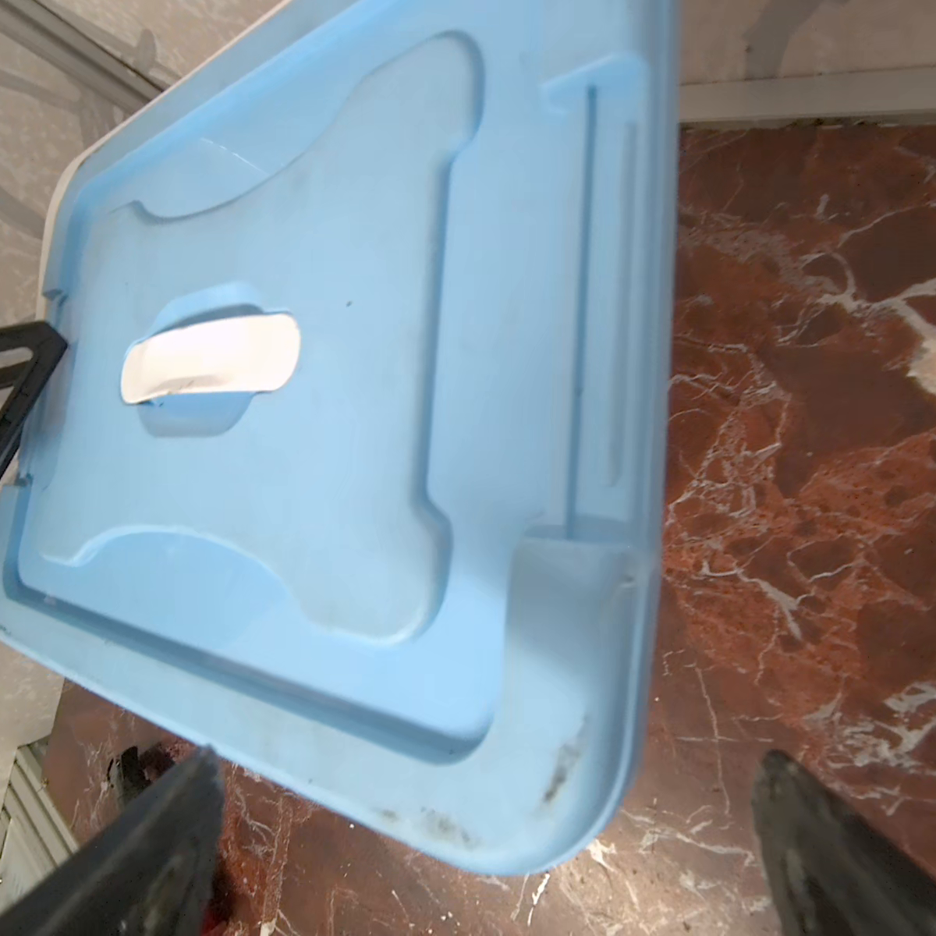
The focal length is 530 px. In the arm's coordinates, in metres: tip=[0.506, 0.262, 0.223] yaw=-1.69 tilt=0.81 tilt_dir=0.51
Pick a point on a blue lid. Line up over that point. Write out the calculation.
Blue lid: pixel (345, 570)
Spot straight below the gripper: (526, 738)
Error right in the image ≈ -0.059 m
Error up in the image ≈ 0.032 m
Image right, in the arm's axes = (cos(yaw), sin(yaw)) = (cos(-1.69), sin(-1.69)) = (-0.119, -0.993)
Image up, in the arm's axes = (-sin(yaw), cos(yaw)) = (0.993, -0.119)
Move = error right × image right + error up × image up = -0.059 × (-0.119, -0.993) + 0.032 × (0.993, -0.119) = (0.039, 0.055) m
Goal = tip + move = (0.506, 0.262) + (0.039, 0.055) = (0.545, 0.317) m
Length of the move = √(0.039² + 0.055²) = 0.067 m
Lined up to begin with (within 0.02 m)? 0.067 ≥ 0.02, so no
